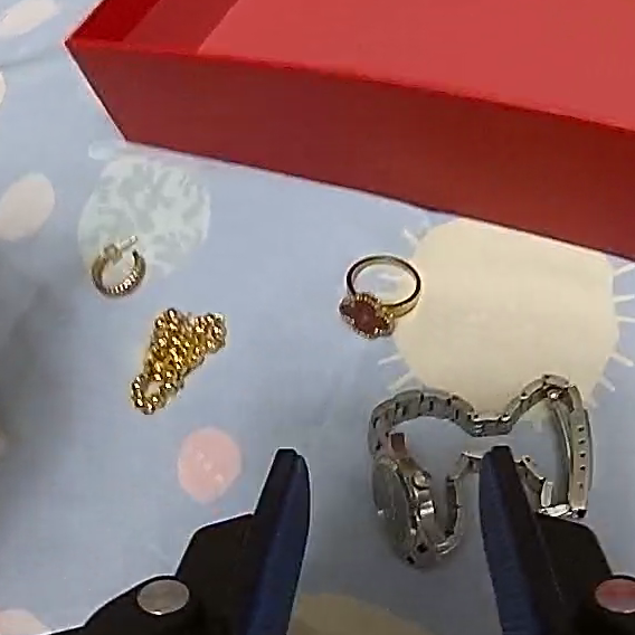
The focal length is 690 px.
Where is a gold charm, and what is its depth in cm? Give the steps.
Pixel: (182, 340)
Edge pixels: (131, 392), (207, 314)
Apparent size = sqrt((207 - 131)^2 + (392 - 314)^2) = 109 px
Actual size ≈ 3.1 cm
Depth = focal length * actual size / apparent size = 690 * 3.1 / 109 = 19.6 cm
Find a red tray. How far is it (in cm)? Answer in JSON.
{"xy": [537, 113], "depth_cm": 14.4}
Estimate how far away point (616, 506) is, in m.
0.15
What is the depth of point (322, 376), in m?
0.18
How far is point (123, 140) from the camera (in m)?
0.23
